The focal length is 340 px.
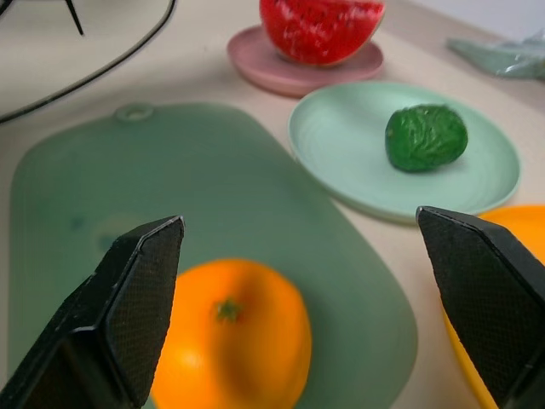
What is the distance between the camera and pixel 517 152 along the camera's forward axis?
29.6 centimetres

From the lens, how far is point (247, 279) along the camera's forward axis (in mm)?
144

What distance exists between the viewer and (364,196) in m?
0.262

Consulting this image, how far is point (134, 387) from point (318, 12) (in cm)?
40.2

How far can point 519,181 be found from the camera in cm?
25.9

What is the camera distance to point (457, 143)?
0.865 ft

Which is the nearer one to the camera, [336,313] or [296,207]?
[336,313]

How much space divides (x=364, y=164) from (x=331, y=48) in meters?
0.182

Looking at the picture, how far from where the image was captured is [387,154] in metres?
0.290

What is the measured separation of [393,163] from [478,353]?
231 mm

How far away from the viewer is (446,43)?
1.731 ft

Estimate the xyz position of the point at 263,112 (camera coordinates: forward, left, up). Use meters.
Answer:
(0.346, 0.005, 0.094)

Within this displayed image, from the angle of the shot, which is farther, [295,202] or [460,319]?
[295,202]

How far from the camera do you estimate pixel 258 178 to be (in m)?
0.271

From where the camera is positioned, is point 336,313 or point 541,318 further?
point 336,313

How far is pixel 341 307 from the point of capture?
0.195 meters

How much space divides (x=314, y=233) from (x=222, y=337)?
12.4 centimetres

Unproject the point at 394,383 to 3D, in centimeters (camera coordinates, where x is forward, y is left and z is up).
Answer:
(16.6, -6.3, -9.0)

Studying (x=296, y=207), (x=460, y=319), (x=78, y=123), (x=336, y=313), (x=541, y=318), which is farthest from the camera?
(x=78, y=123)

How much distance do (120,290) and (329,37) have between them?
396 mm

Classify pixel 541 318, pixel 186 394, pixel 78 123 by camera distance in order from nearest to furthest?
1. pixel 541 318
2. pixel 186 394
3. pixel 78 123

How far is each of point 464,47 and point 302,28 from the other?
281mm

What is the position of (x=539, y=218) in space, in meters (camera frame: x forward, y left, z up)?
(0.243, -0.199, -0.010)
